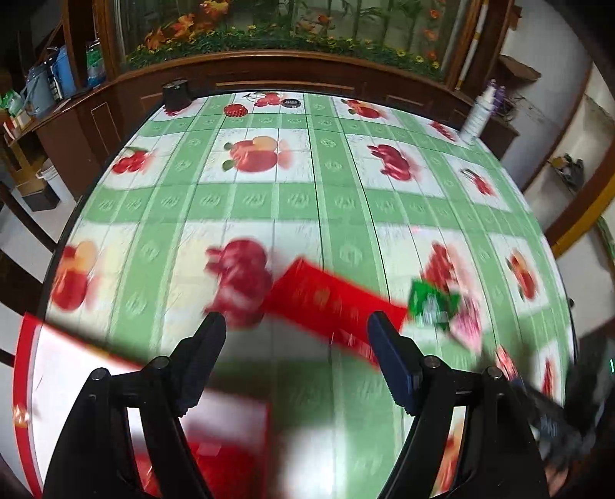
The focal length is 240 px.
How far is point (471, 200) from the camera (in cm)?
30.1
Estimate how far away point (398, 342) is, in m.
0.086
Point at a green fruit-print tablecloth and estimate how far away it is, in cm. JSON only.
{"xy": [292, 200], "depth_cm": 25.7}
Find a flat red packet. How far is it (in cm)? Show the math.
Location: (331, 301)
Opposite edges: (323, 338), (349, 281)
Span in pixels = √((349 − 323)² + (338 − 281)²) = 63 px
Actual span ≈ 5.2 cm
Depth = focal length × actual span ÷ span in pixels = 240 × 5.2 ÷ 63 = 19.8 cm
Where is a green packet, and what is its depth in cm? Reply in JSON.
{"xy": [432, 303], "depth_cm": 18.7}
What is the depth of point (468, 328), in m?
0.167
